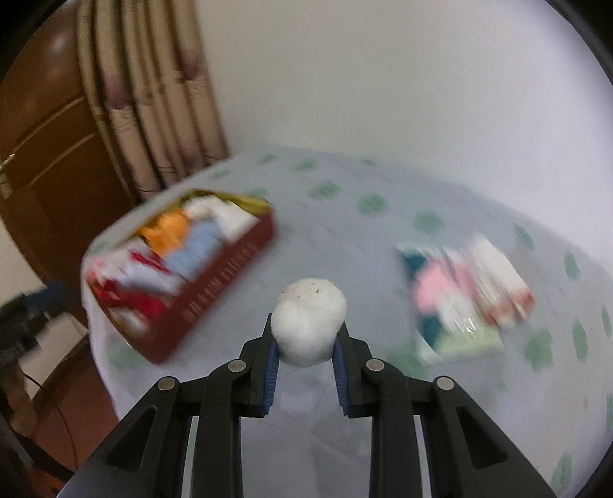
excess range of the spot at column 159, row 178 relative to the spot at column 497, row 272:
543 millimeters.
the white fluffy ball seen at column 308, row 320 camera depth:
99 millimeters.
the spot at column 227, row 150 observed depth:
835 millimeters.
depth of the spot at column 390, row 95:
352 millimeters.
measured distance the spot at column 227, row 150 to the spot at column 423, row 141:
741 millimeters.
point-to-point distance the white fluffy ball seen at column 308, row 320–the spot at column 159, row 178:
875 millimeters.
